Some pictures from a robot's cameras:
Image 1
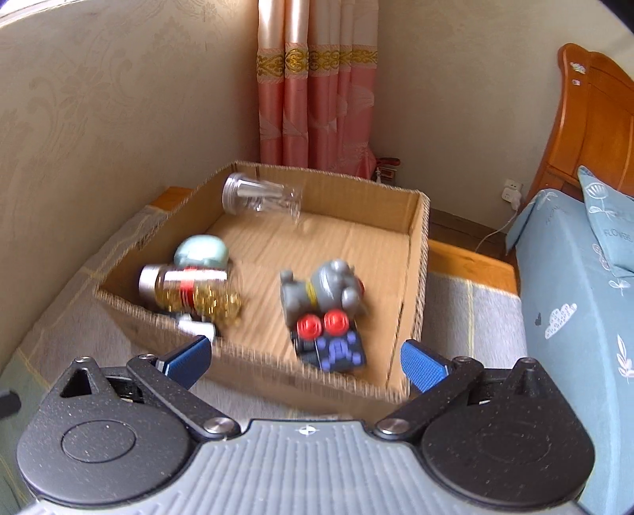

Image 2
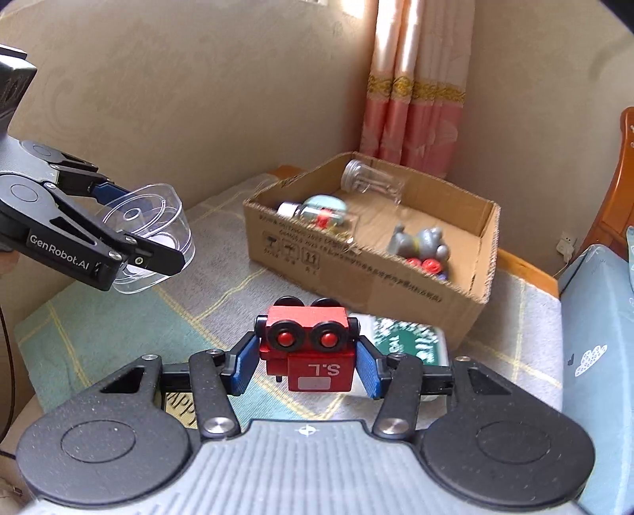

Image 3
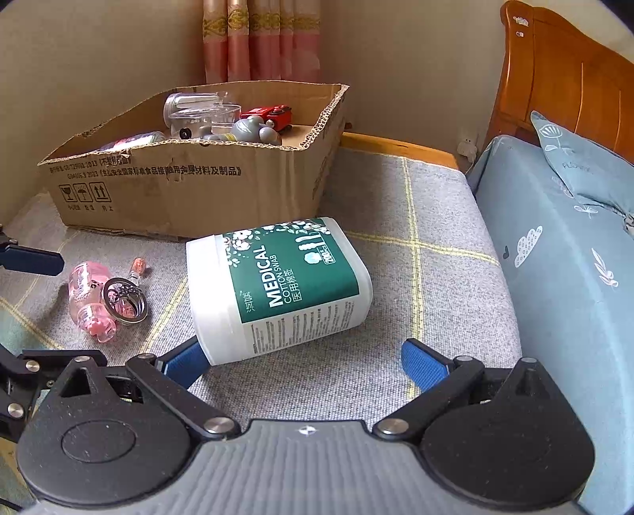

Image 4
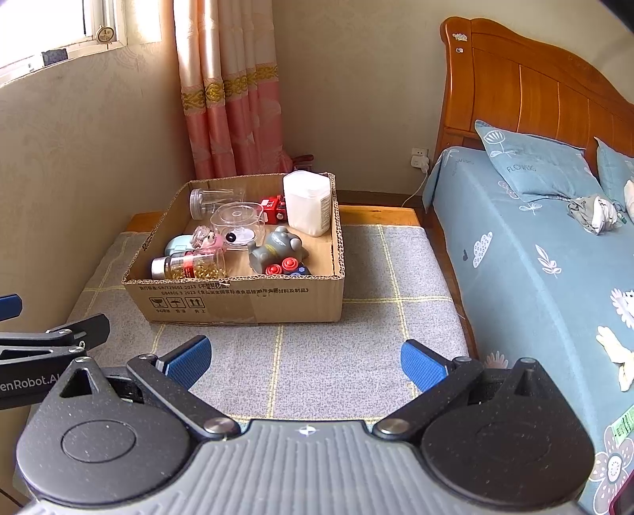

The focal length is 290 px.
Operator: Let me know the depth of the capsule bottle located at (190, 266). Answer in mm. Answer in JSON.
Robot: {"answer_mm": 336}
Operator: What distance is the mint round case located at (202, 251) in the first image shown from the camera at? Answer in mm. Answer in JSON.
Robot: {"answer_mm": 280}
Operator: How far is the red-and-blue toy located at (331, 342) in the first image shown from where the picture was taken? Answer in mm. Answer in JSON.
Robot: {"answer_mm": 215}
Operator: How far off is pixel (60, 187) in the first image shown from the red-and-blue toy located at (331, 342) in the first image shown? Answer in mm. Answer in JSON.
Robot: {"answer_mm": 373}
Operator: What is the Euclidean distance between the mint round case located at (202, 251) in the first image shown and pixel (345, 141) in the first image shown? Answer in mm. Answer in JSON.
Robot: {"answer_mm": 717}
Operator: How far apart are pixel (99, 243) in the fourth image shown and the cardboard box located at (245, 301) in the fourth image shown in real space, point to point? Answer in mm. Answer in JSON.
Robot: {"answer_mm": 347}
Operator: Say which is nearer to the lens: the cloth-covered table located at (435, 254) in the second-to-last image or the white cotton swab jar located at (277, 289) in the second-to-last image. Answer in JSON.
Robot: {"answer": "white cotton swab jar"}
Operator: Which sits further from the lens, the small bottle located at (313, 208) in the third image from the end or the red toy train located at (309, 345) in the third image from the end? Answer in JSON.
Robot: {"answer": "small bottle"}
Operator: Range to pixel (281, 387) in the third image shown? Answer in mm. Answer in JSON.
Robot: {"answer_mm": 136}
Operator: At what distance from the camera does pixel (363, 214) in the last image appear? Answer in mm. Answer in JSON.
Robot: {"answer_mm": 501}
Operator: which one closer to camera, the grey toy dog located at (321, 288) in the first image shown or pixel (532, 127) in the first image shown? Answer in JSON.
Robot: {"answer": "grey toy dog located at (321, 288) in the first image shown"}
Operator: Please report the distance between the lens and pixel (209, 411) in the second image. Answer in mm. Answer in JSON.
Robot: {"answer_mm": 62}
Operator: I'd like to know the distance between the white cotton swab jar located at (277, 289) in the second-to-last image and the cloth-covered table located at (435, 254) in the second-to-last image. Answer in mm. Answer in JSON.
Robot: {"answer_mm": 136}
